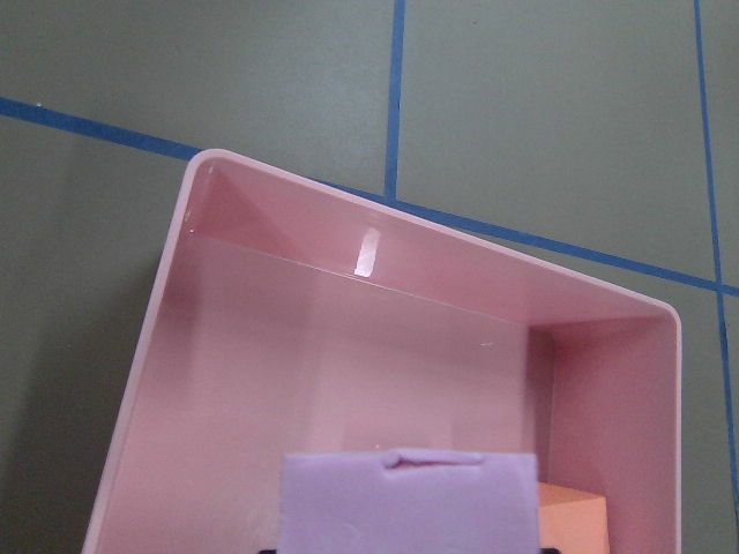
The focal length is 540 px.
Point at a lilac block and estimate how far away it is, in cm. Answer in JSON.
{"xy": [396, 501], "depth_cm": 13.9}
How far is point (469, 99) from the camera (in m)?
0.445
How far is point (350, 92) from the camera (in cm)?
39.3
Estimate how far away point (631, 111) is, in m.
0.539
